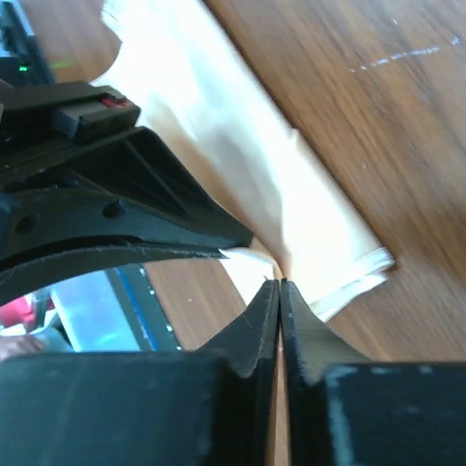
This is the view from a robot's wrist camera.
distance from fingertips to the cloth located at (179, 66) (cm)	17.0
